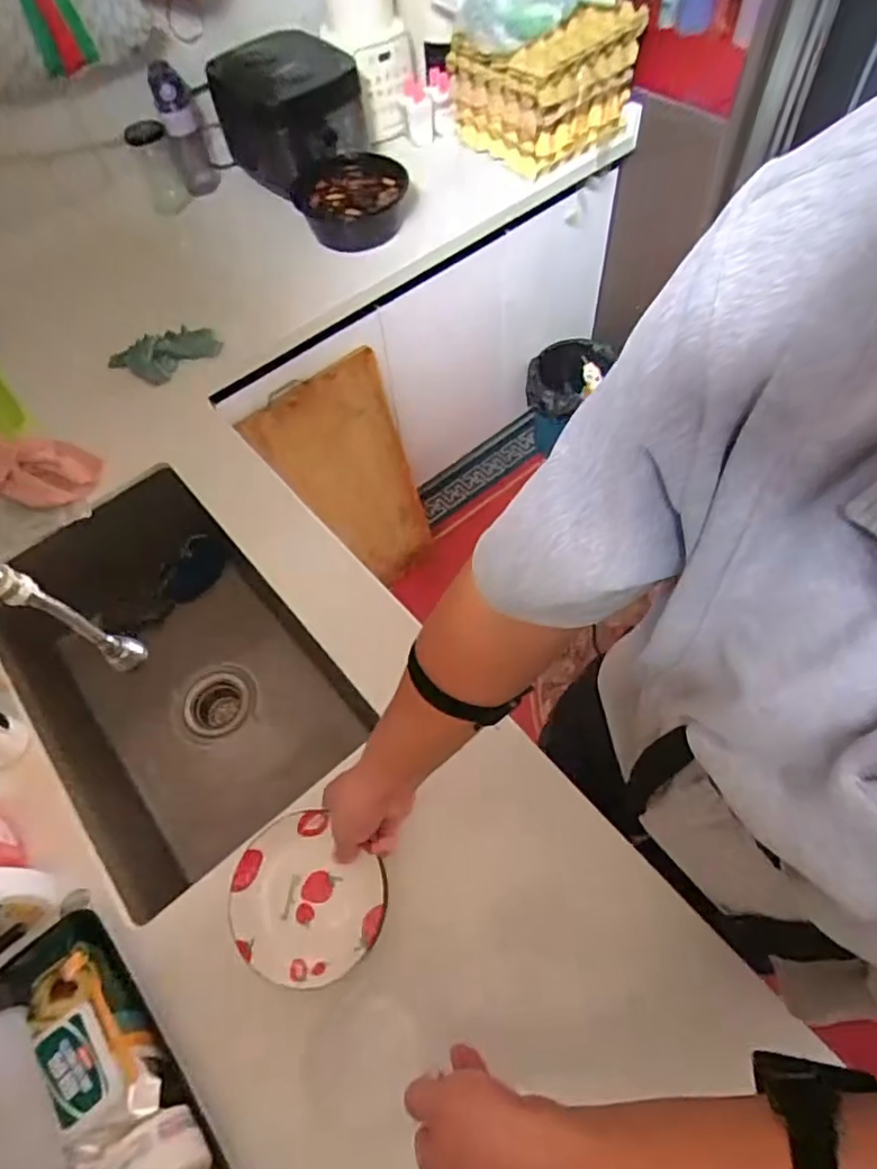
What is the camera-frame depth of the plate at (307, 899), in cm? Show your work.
Edge pixels: (307, 809), (307, 989)
Physical span across the line of sight ≈ 18.2 cm
Span in pixels = 989 - 809 = 180 px
Focal length ≈ 630 px
Depth = focal length * physical span / span in pixels = 630 * 18.2 / 180 = 63.7 cm
